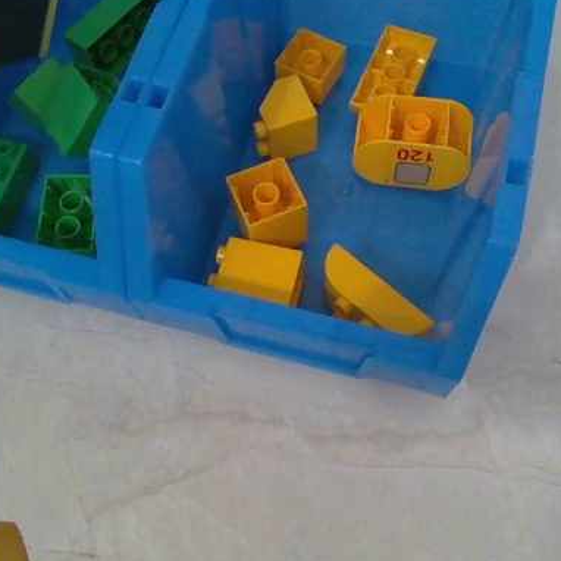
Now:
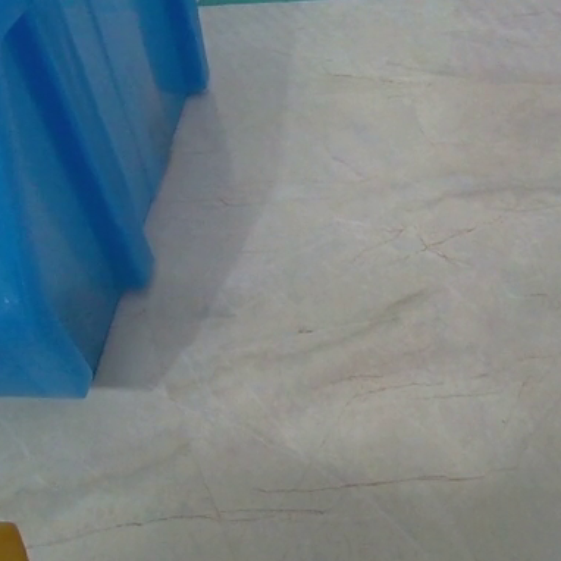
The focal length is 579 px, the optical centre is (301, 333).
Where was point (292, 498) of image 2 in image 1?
[541, 472]
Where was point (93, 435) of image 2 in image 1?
[422, 403]
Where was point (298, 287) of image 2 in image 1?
[555, 325]
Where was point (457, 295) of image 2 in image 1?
out of view
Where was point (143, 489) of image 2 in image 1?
[454, 446]
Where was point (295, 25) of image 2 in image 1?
out of view
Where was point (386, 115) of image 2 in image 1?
out of view
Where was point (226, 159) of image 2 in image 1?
hidden
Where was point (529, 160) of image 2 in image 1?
out of view
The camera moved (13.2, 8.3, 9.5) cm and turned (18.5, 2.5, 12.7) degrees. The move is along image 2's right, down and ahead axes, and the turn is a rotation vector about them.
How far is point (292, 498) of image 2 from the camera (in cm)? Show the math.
In image 1: (541, 472)
Lens distortion: small
With the camera's turn undone = (541, 472) rotated by (-18.5, -2.5, -12.7) degrees = (589, 624)
Shift in x = 589 − 292 = 297 px
Pixels from centre = 589 − 301 = 288 px
Depth = (focal length × move right − pixels from centre × move ahead) ÷ shift = (579 × 13.2 − 288 × 9.5) ÷ 297 = (7642.8 − 2736) ÷ 297 = 4906.8 ÷ 297 = 16.5 cm
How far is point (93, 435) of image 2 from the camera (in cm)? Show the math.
In image 1: (422, 403)
Lens distortion: small
With the camera's turn undone = (422, 403) rotated by (-18.5, -2.5, -12.7) degrees = (441, 575)
Shift in x = 441 − 93 = 348 px
Pixels from centre = 441 − 301 = 140 px
Depth = (focal length × move right − pixels from centre × move ahead) ÷ shift = (579 × 13.2 − 140 × 9.5) ÷ 348 = (7642.8 − 1330) ÷ 348 = 6312.8 ÷ 348 = 18.1 cm
